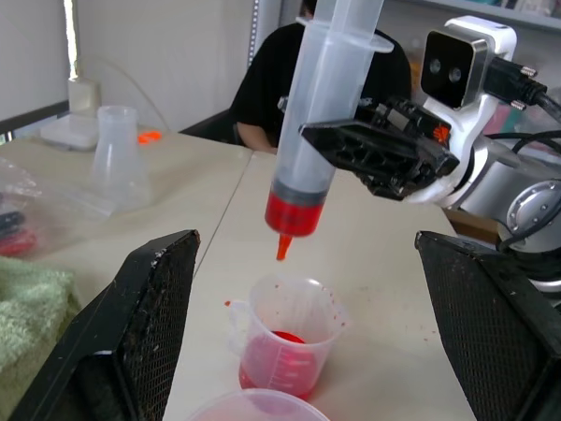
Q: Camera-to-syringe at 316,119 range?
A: 21.1 centimeters
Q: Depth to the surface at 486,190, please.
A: 27.8 centimeters
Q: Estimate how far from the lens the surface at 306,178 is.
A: 23.0 centimeters
